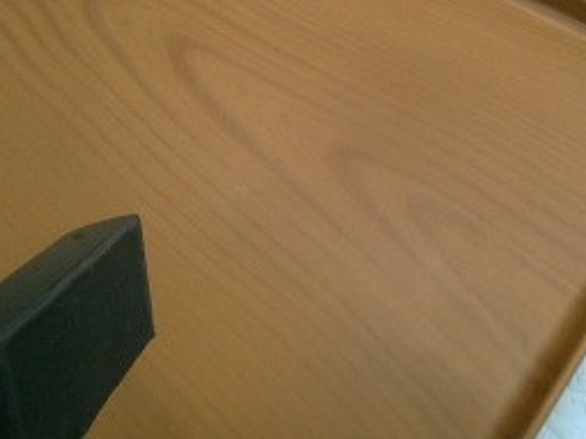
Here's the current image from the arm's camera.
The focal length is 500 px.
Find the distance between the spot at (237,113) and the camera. Roughly 21.5 centimetres.
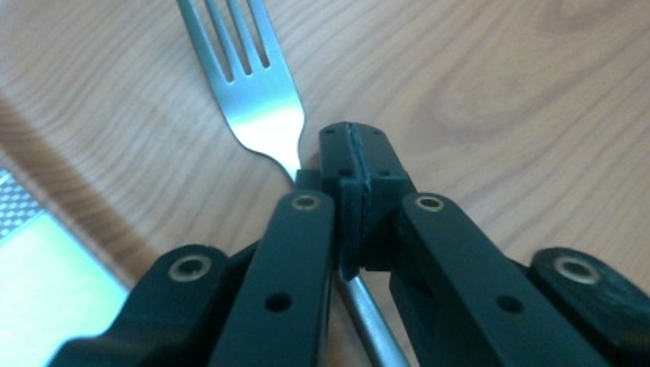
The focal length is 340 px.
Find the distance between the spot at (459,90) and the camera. Roughly 12.0 centimetres.
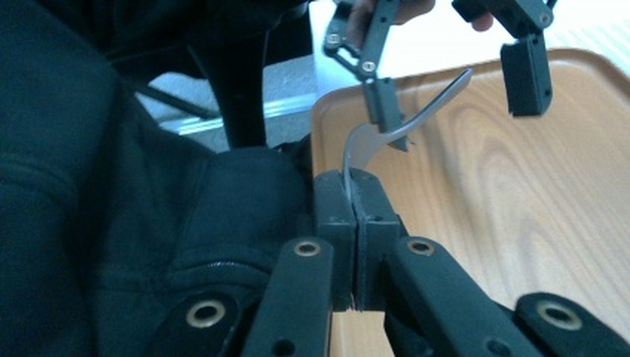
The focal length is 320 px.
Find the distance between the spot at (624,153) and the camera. Roughly 23.2 centimetres.
